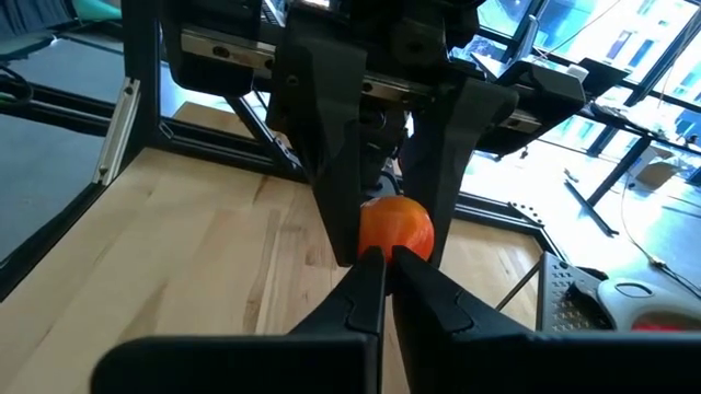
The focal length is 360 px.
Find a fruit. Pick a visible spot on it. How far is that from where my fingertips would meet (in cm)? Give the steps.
Where the fingertips would meet: at (392, 256), depth: about 10.9 cm
Fruit: at (395, 220), depth: about 12.1 cm
Ahead = object depth - fingertip depth = 12.1 - 10.9 = 1.2 cm
Right of the fingertips: about 0.2 cm
Down from the fingertips: about -1.0 cm
Total distance = sqrt(ahead^2 + right^2 + down^2) = sqrt(1.2^2 + 0.2^2 + (-1.0)^2) = 1.6 cm
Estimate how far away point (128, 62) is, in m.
0.478
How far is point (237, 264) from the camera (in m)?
0.432
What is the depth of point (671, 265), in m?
2.553
